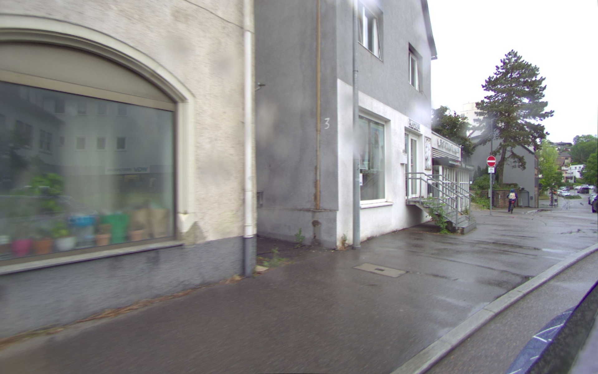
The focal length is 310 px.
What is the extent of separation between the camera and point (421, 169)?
11.9 metres

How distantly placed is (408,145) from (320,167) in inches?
215

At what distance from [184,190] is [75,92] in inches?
61.3

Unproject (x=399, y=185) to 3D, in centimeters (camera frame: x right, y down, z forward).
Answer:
(324, 5, 960)

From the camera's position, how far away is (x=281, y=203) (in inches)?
298

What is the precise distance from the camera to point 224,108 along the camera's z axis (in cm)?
452

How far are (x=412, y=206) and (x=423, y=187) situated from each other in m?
1.66

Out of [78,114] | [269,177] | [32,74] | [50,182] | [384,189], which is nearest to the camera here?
[32,74]

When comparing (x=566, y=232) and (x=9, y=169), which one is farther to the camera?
(x=566, y=232)

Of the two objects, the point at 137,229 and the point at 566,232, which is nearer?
the point at 137,229

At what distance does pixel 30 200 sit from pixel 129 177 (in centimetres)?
102

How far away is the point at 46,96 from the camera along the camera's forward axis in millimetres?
3285

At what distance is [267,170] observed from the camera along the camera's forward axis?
781 cm

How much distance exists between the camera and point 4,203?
10.0 ft

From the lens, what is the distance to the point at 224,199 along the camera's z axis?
4476 mm

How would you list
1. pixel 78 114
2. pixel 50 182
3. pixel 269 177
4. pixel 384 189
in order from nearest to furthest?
1. pixel 50 182
2. pixel 78 114
3. pixel 269 177
4. pixel 384 189

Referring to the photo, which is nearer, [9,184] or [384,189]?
[9,184]

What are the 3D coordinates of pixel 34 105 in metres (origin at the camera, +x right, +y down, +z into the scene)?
(-2.77, -0.79, 3.28)

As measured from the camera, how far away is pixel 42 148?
3.29m

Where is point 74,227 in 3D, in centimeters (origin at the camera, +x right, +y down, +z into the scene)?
(-243, 46, 341)

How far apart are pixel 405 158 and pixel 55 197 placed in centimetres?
889

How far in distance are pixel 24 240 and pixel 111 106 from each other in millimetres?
1724

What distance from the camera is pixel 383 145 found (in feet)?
30.7
